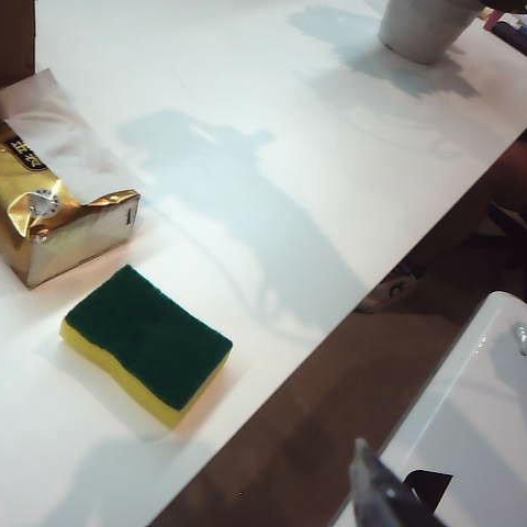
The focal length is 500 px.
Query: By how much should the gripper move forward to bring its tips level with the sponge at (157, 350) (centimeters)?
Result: approx. 20.6 cm
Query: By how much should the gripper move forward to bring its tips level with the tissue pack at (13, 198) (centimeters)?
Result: approx. 26.4 cm
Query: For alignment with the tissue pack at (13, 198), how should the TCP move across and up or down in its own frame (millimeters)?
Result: left: 129 mm, down: 50 mm
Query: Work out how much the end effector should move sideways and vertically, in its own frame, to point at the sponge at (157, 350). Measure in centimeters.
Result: left: 2.7 cm, down: 13.8 cm
